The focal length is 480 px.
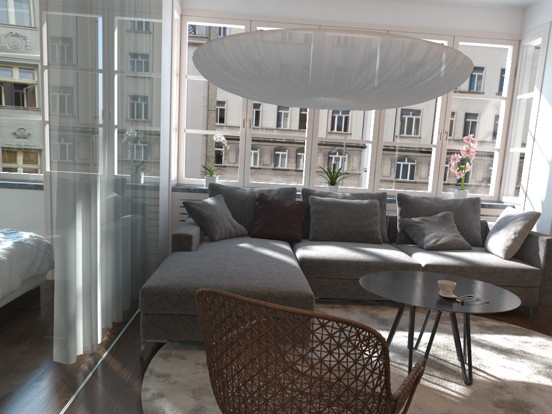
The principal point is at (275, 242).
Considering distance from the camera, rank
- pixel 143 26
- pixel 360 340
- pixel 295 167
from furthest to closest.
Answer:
pixel 295 167 > pixel 143 26 > pixel 360 340

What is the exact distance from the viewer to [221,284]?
267 cm

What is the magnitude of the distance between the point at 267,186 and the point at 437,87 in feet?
9.38

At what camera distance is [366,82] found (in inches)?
83.5

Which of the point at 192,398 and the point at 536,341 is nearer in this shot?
the point at 192,398

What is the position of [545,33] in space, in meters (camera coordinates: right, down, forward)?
(2.53, -1.96, 4.46)

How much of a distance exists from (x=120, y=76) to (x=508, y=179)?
652 inches

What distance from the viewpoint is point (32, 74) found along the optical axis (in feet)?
5.34

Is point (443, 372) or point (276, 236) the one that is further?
point (276, 236)

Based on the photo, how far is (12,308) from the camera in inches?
61.5

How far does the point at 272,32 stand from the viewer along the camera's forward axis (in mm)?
1947

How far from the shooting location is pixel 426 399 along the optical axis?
233 cm

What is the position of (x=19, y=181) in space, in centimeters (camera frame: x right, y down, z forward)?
(-85, -20, 157)

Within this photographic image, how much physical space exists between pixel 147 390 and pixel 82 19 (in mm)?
1698

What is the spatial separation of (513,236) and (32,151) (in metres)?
3.59

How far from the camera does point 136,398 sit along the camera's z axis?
221 centimetres

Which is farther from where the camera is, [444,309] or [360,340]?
[444,309]

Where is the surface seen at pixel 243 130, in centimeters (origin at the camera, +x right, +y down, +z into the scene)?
(-33, -116, 490)

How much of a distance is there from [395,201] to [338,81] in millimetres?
2854

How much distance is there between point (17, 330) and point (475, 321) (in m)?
3.12

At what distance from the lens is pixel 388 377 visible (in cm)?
135

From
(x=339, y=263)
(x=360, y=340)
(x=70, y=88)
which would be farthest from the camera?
(x=339, y=263)

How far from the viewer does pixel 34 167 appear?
5.50 feet
